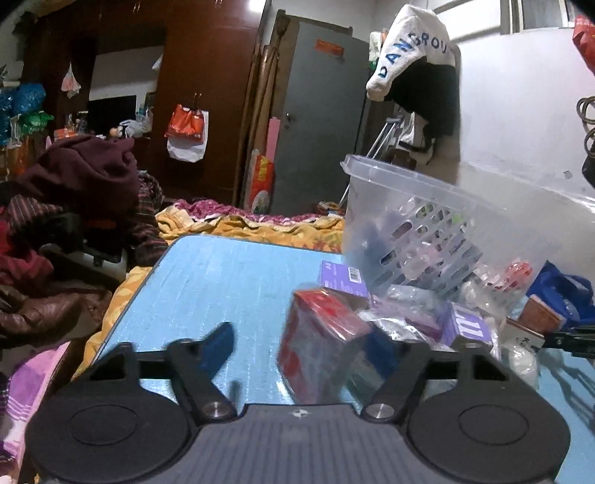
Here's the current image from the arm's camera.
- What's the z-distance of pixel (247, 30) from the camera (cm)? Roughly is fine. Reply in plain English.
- Looking through the camera, pixel (247, 30) is about 163 cm away.
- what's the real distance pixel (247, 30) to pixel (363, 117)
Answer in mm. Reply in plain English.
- Going straight from pixel (247, 30) to pixel (363, 117) covers 1389 mm.
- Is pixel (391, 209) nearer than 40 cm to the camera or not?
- yes
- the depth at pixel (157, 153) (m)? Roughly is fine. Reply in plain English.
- The camera is separated from pixel (157, 153) by 2.02 m.
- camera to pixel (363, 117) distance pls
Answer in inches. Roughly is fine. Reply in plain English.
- The distance between the lens and pixel (363, 117) is 95 in.
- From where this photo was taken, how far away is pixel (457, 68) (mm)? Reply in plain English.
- Seen from the camera, pixel (457, 68) lies at a depth of 991 mm.
